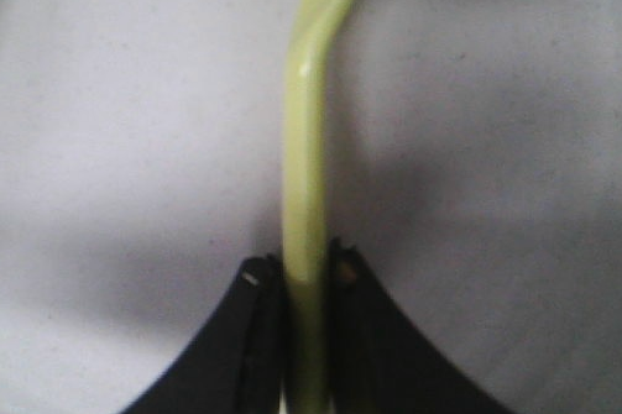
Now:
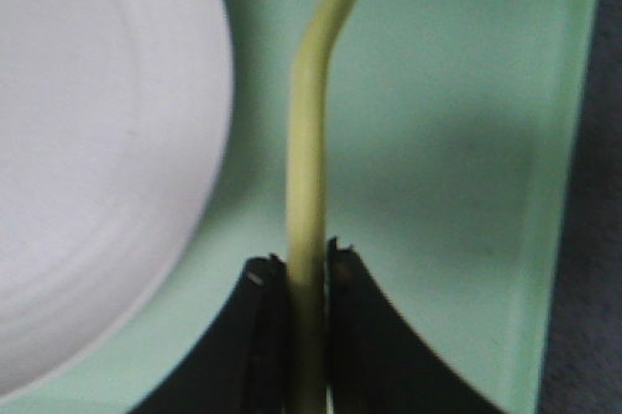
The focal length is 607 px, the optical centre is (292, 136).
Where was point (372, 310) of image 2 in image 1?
on the gripper
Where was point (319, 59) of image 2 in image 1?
moved
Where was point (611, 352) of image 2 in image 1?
out of view
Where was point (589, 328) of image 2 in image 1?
out of view
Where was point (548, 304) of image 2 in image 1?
out of view
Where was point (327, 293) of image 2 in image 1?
on the gripper
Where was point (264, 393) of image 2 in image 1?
on the gripper
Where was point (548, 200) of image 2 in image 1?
out of view
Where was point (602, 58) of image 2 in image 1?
out of view
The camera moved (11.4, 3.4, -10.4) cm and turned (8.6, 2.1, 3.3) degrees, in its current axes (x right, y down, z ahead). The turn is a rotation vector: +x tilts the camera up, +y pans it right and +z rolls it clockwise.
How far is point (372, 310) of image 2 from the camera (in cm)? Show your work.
In image 1: it moves with the camera, so can't triangulate
Estimated depth ≈ 8.9 cm
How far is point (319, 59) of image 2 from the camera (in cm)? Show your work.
In image 1: it moved, so can't triangulate
Estimated depth ≈ 11.0 cm
